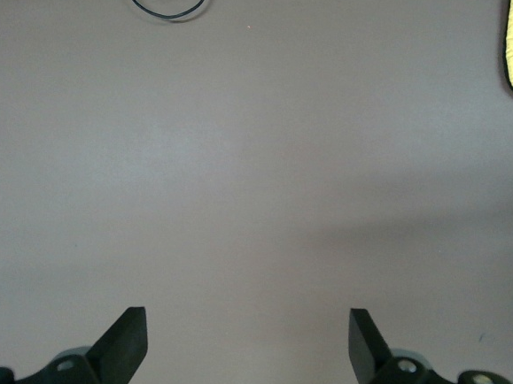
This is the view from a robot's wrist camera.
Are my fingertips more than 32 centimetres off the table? yes
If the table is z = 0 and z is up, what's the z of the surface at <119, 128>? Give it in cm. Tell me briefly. Relative to the table, the height of the surface at <119, 128> is 0.0 centimetres.
